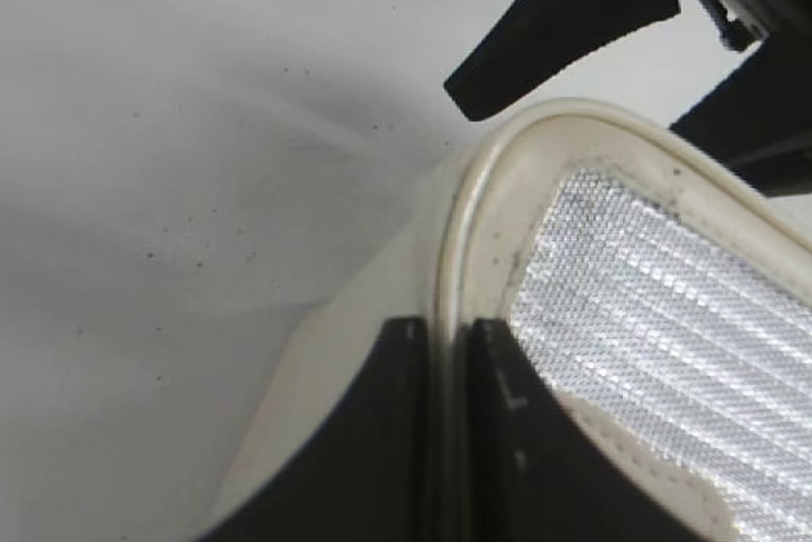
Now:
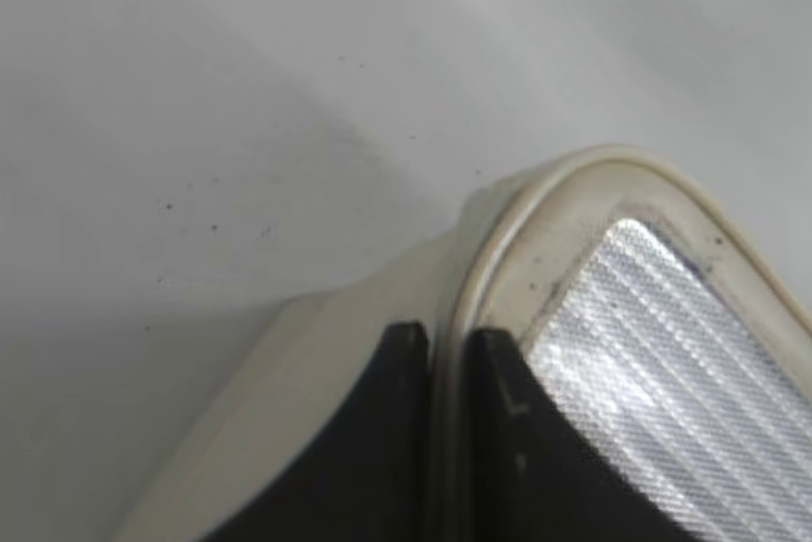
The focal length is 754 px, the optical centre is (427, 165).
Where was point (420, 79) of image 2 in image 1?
[367, 88]
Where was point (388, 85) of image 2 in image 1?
[337, 103]
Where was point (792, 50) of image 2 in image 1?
out of view
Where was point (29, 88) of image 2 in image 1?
out of view
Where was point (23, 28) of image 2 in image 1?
out of view
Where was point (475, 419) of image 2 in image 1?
on the gripper
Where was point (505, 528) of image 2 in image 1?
on the gripper
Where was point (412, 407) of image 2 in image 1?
on the gripper
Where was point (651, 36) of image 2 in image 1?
out of view
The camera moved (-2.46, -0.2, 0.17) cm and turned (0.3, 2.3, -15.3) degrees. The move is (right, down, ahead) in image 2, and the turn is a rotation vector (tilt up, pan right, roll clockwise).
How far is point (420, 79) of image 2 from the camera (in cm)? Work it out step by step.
In image 1: (367, 88)
Lens distortion: small
Corrected for the turn = (367, 88) rotated by (-0.3, -2.3, 15.3) degrees = (359, 75)
Parallax in x = 359 − 420 = -61 px
Pixels from centre = 359 − 427 = -68 px
Depth = (focal length × move right − pixels from centre × move ahead) / parallax = (754 × (-2.46) − (-68) × 0.17) / (-61) = (-1854.84 − (-11.56)) / (-61) = -1843.28 / (-61) = 30.2 cm
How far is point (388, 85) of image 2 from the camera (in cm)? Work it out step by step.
In image 1: (337, 103)
Lens distortion: small
Corrected for the turn = (337, 103) rotated by (-0.3, -2.3, 15.3) degrees = (326, 81)
Parallax in x = 326 − 388 = -62 px
Pixels from centre = 326 − 427 = -101 px
Depth = (focal length × move right − pixels from centre × move ahead) / parallax = (754 × (-2.46) − (-101) × 0.17) / (-62) = (-1854.84 − (-17.17)) / (-62) = -1837.67 / (-62) = 29.6 cm
